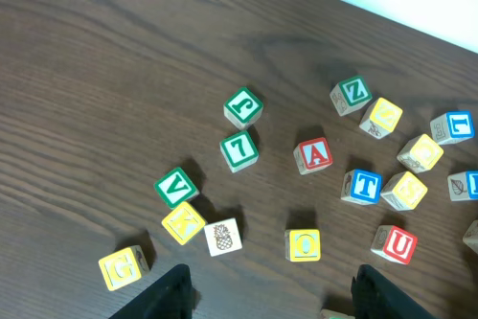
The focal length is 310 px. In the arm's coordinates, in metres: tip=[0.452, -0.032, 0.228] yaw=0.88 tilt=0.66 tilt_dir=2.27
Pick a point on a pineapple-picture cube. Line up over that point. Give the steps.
Pineapple-picture cube: pixel (222, 234)
Going straight down, the gripper lands at: (237, 249)
Error right in the image ≈ -0.014 m
Error up in the image ≈ 0.014 m
Image right, in the arm's axes = (cos(yaw), sin(yaw)) = (cos(0.88), sin(0.88)) = (0.637, 0.771)
Image up, in the arm's axes = (-sin(yaw), cos(yaw)) = (-0.771, 0.637)
Move = error right * image right + error up * image up = -0.014 * (0.637, 0.771) + 0.014 * (-0.771, 0.637) = (-0.020, -0.002) m
Goal = tip + move = (0.452, -0.032) + (-0.020, -0.002) = (0.432, -0.034) m
Length of the move = sqrt((-0.020)^2 + (-0.002)^2) = 0.02010 m
Lined up before moving (within 0.02 m)? 0.02010 >= 0.02, so no
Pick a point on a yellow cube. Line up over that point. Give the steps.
Yellow cube: pixel (303, 244)
Going straight down, the gripper lands at: (237, 249)
Error right in the image ≈ 0.064 m
Error up in the image ≈ 0.005 m
Image right, in the arm's axes = (cos(yaw), sin(yaw)) = (cos(0.88), sin(0.88)) = (0.637, 0.771)
Image up, in the arm's axes = (-sin(yaw), cos(yaw)) = (-0.771, 0.637)
Move = error right * image right + error up * image up = 0.064 * (0.637, 0.771) + 0.005 * (-0.771, 0.637) = (0.037, 0.053) m
Goal = tip + move = (0.452, -0.032) + (0.037, 0.053) = (0.489, 0.021) m
Length of the move = sqrt(0.037^2 + 0.053^2) = 0.065 m
Lined up before moving (within 0.02 m)? 0.065 >= 0.02, so no
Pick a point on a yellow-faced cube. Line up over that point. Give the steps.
Yellow-faced cube: pixel (184, 223)
Going straight down, the gripper lands at: (237, 249)
Error right in the image ≈ -0.050 m
Error up in the image ≈ 0.023 m
Image right, in the arm's axes = (cos(yaw), sin(yaw)) = (cos(0.88), sin(0.88)) = (0.637, 0.771)
Image up, in the arm's axes = (-sin(yaw), cos(yaw)) = (-0.771, 0.637)
Move = error right * image right + error up * image up = -0.050 * (0.637, 0.771) + 0.023 * (-0.771, 0.637) = (-0.050, -0.024) m
Goal = tip + move = (0.452, -0.032) + (-0.050, -0.024) = (0.402, -0.056) m
Length of the move = sqrt((-0.050)^2 + (-0.024)^2) = 0.055 m
Lined up before moving (within 0.02 m)? 0.055 >= 0.02, so no
